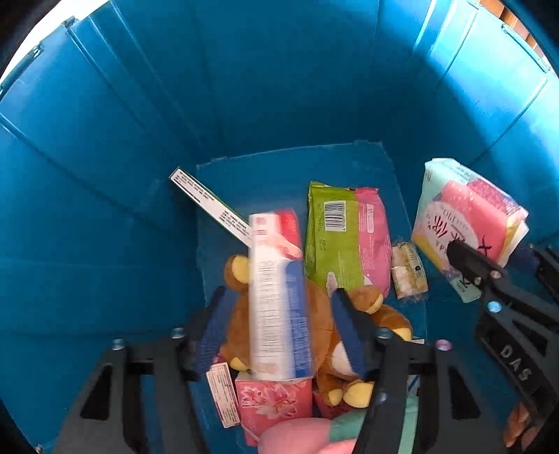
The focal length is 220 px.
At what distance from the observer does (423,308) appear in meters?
0.223

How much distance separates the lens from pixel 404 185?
0.740 ft

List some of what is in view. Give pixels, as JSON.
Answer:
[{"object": "blurred white-and-blue box", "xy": [276, 297]}, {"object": "brown plush toy", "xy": [322, 314]}]

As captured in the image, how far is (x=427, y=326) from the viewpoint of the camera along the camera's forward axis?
22.0 cm

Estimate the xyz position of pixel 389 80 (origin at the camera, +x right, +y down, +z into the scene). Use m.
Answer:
(0.120, -0.171, 0.167)

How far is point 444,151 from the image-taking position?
0.144 meters

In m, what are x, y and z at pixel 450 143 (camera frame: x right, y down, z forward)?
(0.153, -0.083, 0.134)

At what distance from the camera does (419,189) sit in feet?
0.644

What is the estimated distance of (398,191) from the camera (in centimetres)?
23.7

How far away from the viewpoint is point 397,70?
15.2 cm

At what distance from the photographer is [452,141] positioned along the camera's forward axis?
0.131m
